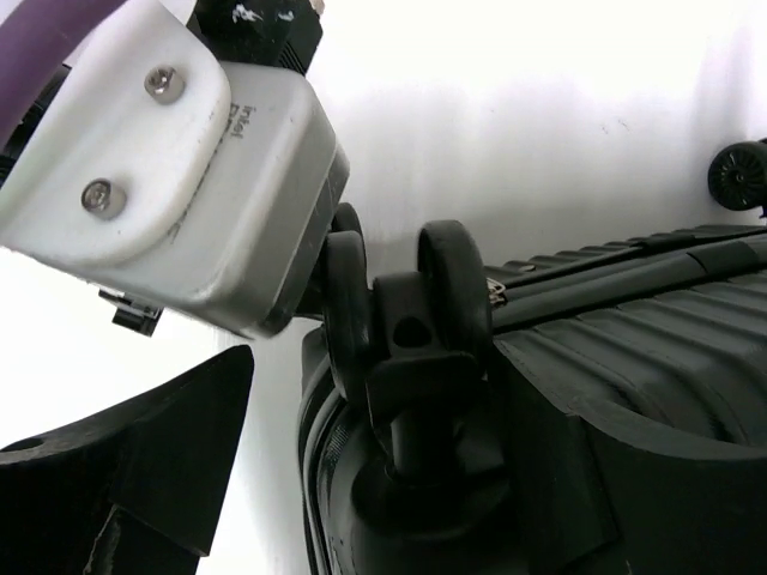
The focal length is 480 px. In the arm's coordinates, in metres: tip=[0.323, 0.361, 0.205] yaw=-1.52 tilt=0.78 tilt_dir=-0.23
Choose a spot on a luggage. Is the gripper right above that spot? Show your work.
Luggage: pixel (547, 413)
Where the gripper would land: (369, 352)
Error right in the image ≈ 0.022 m
Error up in the image ≈ 0.001 m
Image right, in the arm's axes = (cos(yaw), sin(yaw)) = (cos(-1.52), sin(-1.52)) = (0.051, -0.999)
Image up, in the arm's axes = (-sin(yaw), cos(yaw)) = (0.999, 0.051)
Move = error right × image right + error up × image up = 0.022 × (0.051, -0.999) + 0.001 × (0.999, 0.051) = (0.002, -0.022) m
Target = tip + move = (0.323, 0.361) + (0.002, -0.022) = (0.325, 0.339) m
Distance to move = √(0.002² + (-0.022)²) = 0.022 m
Lined up (within 0.02 m)? 0.022 ≥ 0.02, so no
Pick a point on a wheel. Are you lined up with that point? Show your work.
Wheel: pixel (738, 167)
Where the gripper would land: (369, 352)
Error right in the image ≈ 0.321 m
Error up in the image ≈ 0.082 m
Image right, in the arm's axes = (cos(yaw), sin(yaw)) = (cos(-1.52), sin(-1.52)) = (0.051, -0.999)
Image up, in the arm's axes = (-sin(yaw), cos(yaw)) = (0.999, 0.051)
Move = error right × image right + error up × image up = 0.321 × (0.051, -0.999) + 0.082 × (0.999, 0.051) = (0.098, -0.316) m
Target = tip + move = (0.323, 0.361) + (0.098, -0.316) = (0.421, 0.045) m
Distance to move = √(0.098² + (-0.316)²) = 0.331 m
Lined up (within 0.02 m)? 0.331 ≥ 0.02, so no
